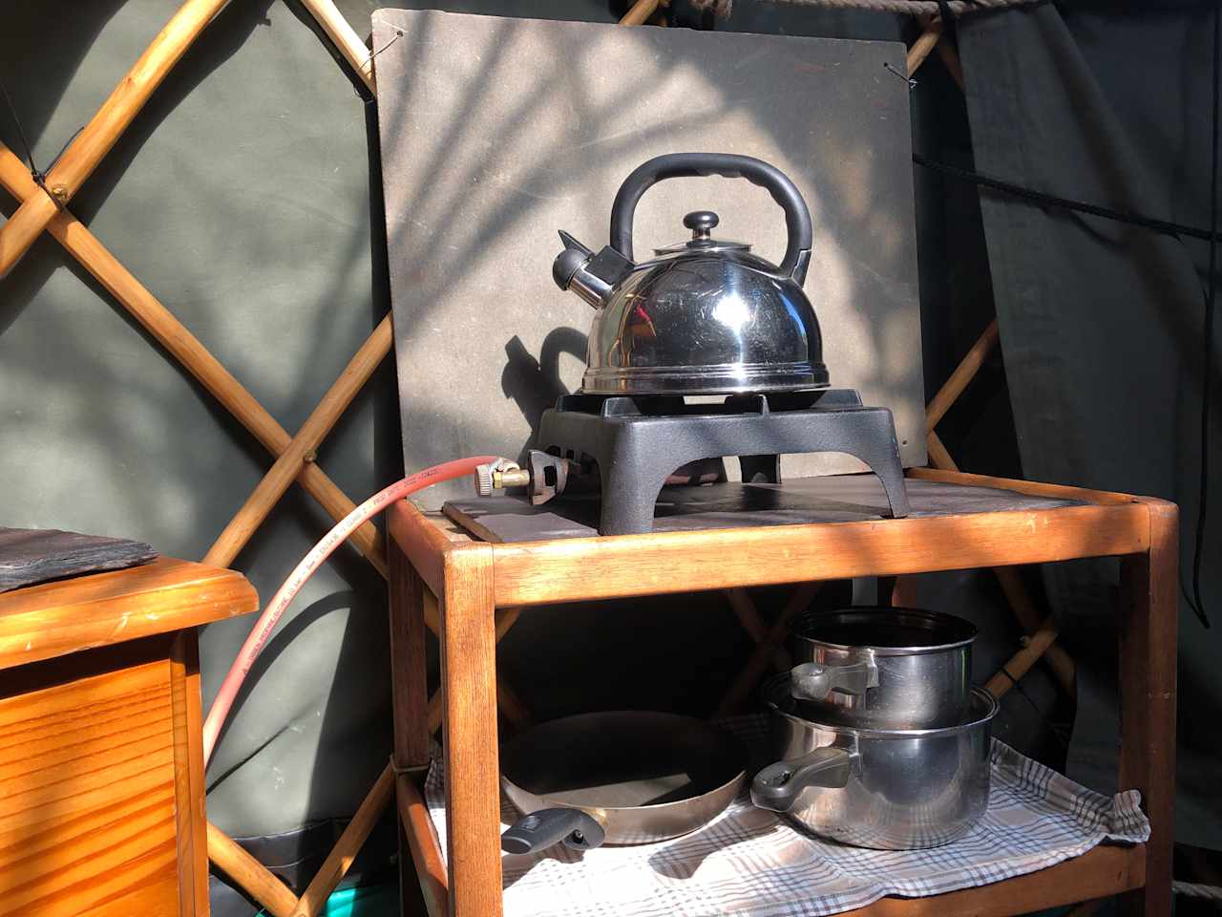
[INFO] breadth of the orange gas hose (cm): 1.7
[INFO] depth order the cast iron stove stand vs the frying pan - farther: frying pan
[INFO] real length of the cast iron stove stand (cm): 29.4
